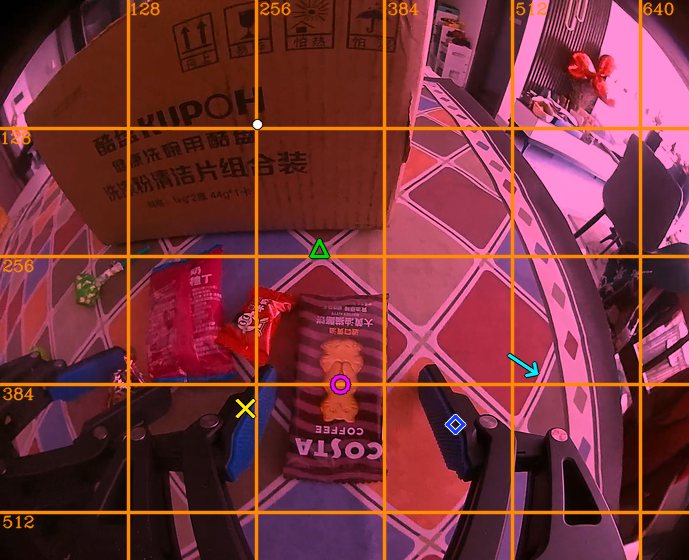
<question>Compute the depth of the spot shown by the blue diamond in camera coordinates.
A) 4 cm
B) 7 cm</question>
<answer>B)</answer>
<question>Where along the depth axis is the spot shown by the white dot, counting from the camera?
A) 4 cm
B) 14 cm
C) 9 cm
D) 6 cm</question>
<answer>C)</answer>
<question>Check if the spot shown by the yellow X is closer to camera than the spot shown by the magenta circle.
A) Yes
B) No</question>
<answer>A)</answer>
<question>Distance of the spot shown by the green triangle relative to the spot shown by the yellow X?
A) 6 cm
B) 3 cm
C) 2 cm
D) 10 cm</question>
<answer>D)</answer>
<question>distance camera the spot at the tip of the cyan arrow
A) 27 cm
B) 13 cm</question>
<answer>B)</answer>
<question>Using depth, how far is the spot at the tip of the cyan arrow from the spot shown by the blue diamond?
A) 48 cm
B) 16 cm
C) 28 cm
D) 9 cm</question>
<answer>D)</answer>
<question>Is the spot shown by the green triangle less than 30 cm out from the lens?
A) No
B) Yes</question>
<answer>B)</answer>
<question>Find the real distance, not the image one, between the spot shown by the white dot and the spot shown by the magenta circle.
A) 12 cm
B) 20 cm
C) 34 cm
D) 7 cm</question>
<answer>A)</answer>
